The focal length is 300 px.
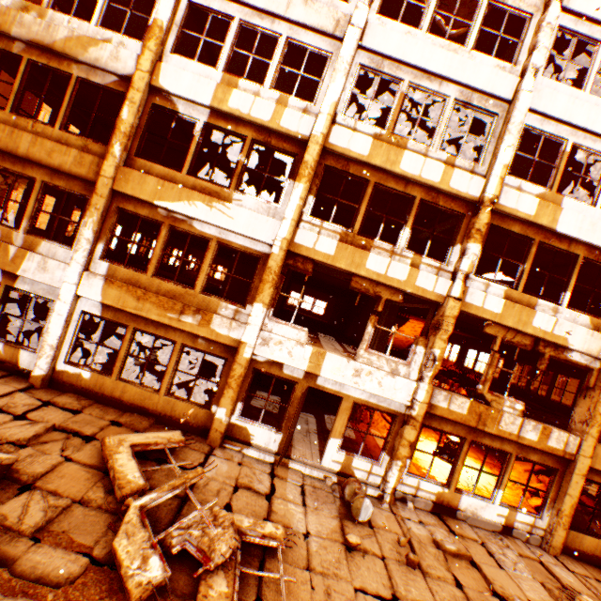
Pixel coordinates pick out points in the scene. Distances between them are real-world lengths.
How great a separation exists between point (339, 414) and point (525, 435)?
5.30 m

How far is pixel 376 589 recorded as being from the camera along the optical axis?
5.38 metres

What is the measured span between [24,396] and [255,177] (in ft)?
35.3

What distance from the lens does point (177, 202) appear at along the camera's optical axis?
819cm

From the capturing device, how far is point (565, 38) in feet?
31.0

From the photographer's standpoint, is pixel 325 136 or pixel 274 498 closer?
pixel 274 498

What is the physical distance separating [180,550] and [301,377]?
451 centimetres

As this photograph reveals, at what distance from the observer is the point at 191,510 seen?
5684 mm

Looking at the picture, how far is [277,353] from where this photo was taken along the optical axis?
27.2ft

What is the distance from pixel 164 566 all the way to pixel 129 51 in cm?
1150

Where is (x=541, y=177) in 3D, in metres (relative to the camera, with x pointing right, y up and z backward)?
(9.28, 4.72, -11.58)

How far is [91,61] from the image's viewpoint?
26.6 feet

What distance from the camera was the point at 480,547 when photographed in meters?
7.65

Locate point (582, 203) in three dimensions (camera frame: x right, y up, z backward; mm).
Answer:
(8158, 2810, -8688)

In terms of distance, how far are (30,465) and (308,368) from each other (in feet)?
19.5

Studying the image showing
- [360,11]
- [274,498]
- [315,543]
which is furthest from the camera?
[360,11]

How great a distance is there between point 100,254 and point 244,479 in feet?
22.9

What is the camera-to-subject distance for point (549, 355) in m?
8.68

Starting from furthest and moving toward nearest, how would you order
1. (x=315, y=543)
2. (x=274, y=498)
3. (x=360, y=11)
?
(x=360, y=11), (x=274, y=498), (x=315, y=543)

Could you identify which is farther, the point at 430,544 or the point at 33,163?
the point at 33,163

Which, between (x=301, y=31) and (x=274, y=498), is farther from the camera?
(x=301, y=31)

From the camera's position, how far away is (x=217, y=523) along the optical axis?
16.2 ft

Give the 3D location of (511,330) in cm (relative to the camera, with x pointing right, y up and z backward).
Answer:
(605, -85, -862)
